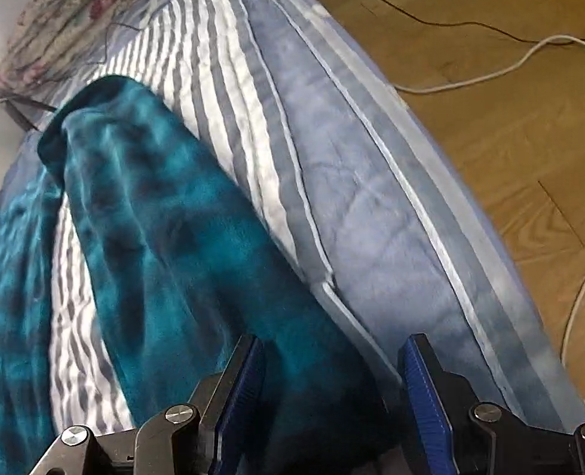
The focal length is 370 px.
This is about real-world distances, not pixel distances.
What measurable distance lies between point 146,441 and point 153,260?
0.443 feet

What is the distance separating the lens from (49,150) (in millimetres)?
358

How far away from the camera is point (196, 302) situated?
0.486ft

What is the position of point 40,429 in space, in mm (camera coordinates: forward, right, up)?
(212, -205, -148)

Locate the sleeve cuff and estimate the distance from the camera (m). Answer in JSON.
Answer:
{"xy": [293, 389], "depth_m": 0.108}

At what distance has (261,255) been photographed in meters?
0.149

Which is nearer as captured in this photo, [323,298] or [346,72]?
[323,298]

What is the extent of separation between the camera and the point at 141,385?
0.522 feet

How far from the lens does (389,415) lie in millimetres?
108

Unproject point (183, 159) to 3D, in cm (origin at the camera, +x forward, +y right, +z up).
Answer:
(21.5, -6.7, 4.7)

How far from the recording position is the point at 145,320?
0.178m

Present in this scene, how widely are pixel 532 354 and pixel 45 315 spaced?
1.143 feet

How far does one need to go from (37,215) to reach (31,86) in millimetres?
1105

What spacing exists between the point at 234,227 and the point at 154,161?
106 millimetres

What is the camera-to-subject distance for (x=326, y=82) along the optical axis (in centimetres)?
20.1

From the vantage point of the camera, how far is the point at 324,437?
0.324ft

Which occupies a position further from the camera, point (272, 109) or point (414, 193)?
point (272, 109)

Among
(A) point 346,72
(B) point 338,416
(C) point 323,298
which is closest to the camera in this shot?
(B) point 338,416
